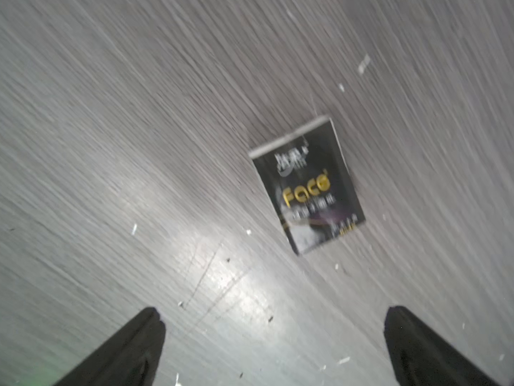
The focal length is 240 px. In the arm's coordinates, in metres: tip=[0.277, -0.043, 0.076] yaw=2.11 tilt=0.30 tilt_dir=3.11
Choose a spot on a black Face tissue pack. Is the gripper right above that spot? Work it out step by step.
Black Face tissue pack: at (308, 186)
Where the gripper would land: (252, 248)
Error right in the picture ≈ 0.029 m
Error up in the picture ≈ 0.042 m
Picture right, in the arm's axes = (cos(yaw), sin(yaw)) = (cos(2.11), sin(2.11)) = (-0.513, 0.858)
Picture up, in the arm's axes = (-sin(yaw), cos(yaw)) = (-0.858, -0.513)
Move = error right * picture right + error up * picture up = 0.029 * (-0.513, 0.858) + 0.042 * (-0.858, -0.513) = (-0.051, 0.003) m
Goal = tip + move = (0.277, -0.043) + (-0.051, 0.003) = (0.226, -0.040) m
Length of the move = sqrt((-0.051)^2 + 0.003^2) = 0.051 m
Lined up (within 0.02 m)? 0.051 >= 0.02, so no
